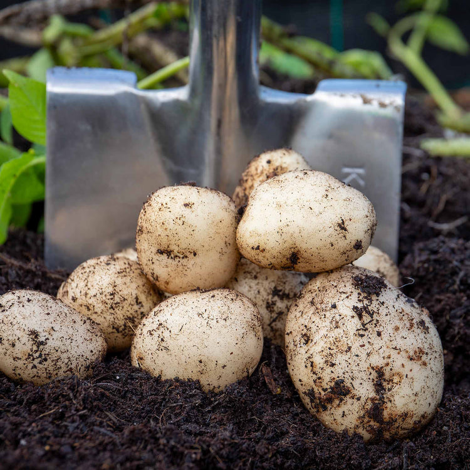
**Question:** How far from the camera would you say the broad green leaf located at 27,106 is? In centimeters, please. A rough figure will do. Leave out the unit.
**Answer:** 50

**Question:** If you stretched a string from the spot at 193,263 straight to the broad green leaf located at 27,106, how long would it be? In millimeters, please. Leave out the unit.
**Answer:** 186

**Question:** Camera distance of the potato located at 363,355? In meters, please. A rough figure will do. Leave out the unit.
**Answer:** 0.37

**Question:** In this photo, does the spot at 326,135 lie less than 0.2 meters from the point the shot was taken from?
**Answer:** no

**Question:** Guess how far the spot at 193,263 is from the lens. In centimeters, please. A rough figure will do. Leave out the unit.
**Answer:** 40

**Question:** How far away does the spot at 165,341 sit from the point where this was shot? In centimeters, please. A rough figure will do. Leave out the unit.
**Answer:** 38

